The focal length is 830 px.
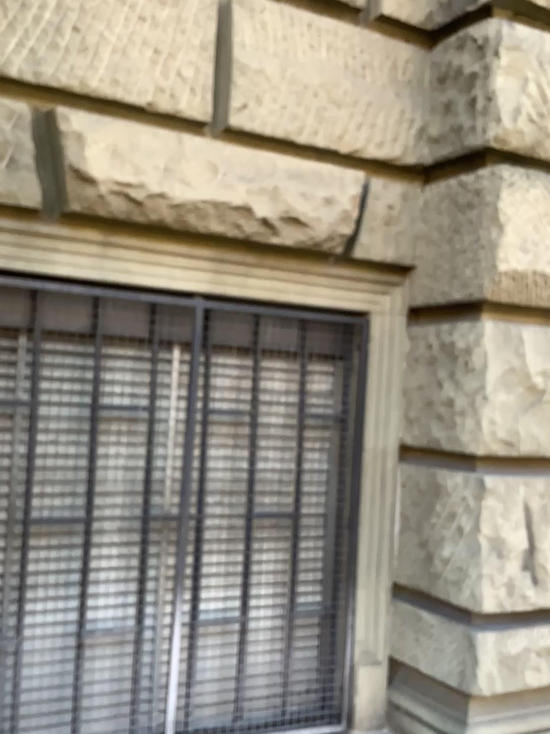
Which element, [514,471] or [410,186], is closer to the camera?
[514,471]

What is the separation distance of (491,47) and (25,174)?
1.62 meters

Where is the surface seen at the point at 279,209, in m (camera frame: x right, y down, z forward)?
(0.01, -0.51, 2.70)

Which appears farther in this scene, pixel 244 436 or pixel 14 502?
pixel 244 436

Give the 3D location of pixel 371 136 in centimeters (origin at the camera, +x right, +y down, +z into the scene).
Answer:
(34, -82, 299)

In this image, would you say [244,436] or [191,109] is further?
[244,436]

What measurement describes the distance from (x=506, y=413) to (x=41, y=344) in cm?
154

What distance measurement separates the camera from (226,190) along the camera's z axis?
8.51 ft

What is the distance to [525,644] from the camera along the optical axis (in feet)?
9.20

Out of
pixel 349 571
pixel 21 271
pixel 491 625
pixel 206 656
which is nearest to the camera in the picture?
pixel 21 271

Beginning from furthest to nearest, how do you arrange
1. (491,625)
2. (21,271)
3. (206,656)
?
1. (206,656)
2. (491,625)
3. (21,271)

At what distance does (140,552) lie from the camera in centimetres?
283

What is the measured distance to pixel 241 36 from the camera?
273cm

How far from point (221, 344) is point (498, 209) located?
1.03m

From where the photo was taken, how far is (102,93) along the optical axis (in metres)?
2.49

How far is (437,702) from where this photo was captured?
9.26 feet

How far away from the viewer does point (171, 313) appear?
9.22ft

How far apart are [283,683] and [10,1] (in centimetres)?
247

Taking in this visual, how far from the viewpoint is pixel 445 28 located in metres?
3.00

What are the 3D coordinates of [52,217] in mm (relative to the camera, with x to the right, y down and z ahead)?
(-657, -441, 2442)

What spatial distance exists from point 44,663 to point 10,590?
27cm

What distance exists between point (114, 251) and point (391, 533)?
1.44 metres

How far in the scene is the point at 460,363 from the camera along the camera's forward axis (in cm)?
288
